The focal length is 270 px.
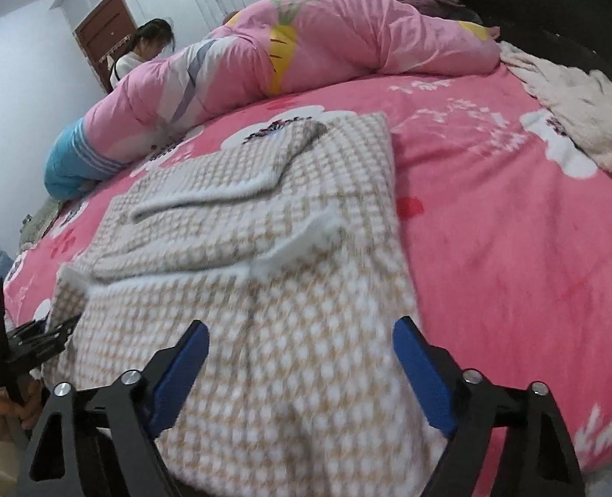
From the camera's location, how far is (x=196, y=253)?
197 mm

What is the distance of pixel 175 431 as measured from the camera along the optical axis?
13.0cm

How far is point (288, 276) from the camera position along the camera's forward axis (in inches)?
6.99

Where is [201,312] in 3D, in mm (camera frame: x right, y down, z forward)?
(-74, 45, 178)

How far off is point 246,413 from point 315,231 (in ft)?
0.413

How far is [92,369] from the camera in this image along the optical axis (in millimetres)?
169

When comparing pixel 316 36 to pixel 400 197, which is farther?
pixel 316 36

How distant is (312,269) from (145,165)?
65.8 centimetres

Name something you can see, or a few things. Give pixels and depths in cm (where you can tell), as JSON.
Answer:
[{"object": "quilt", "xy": [323, 47], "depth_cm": 48.6}, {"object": "bed cover", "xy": [520, 226], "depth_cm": 16.2}, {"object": "cream fuzzy cloth", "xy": [586, 99]}]

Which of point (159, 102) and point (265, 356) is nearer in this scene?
point (265, 356)

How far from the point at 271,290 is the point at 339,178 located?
0.345ft

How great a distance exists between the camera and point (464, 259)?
166mm

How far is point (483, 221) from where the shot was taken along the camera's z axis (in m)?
0.180

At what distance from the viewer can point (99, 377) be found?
0.161m

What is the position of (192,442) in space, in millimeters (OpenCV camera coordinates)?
(-70, 120, 124)

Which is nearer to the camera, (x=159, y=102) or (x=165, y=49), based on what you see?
(x=159, y=102)

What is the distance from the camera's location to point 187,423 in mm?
133

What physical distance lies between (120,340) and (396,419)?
214 millimetres
